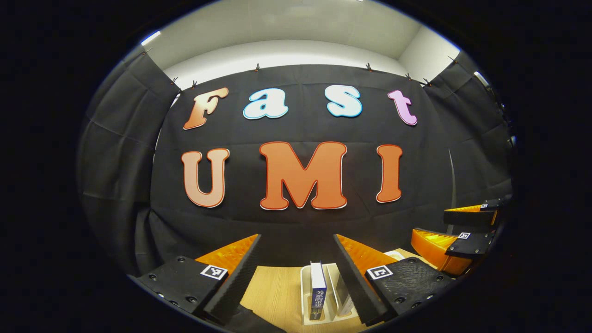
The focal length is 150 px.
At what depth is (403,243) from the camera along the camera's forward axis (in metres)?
0.556

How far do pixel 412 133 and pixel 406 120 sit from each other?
0.301 feet

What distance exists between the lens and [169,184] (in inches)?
24.07

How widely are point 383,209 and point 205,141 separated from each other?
3.051ft

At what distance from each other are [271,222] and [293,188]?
197 mm

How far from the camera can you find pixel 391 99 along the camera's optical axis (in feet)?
2.070

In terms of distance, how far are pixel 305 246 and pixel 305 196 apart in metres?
0.281

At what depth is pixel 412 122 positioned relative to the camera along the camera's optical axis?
2.008 ft

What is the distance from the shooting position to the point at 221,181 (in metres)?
0.602

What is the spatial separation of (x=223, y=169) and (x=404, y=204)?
0.900 meters

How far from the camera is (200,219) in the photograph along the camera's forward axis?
0.602 metres

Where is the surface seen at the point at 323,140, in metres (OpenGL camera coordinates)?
(0.122, 0.141, -0.609)

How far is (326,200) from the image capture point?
590 mm

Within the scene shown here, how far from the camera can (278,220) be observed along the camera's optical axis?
1.972ft

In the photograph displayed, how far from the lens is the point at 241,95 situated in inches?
24.97

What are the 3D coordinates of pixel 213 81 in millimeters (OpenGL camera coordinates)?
(-494, 616, -647)

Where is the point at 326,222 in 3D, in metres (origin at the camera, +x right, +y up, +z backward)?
(0.142, -0.259, -0.601)

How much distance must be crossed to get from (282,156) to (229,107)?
40.6 centimetres
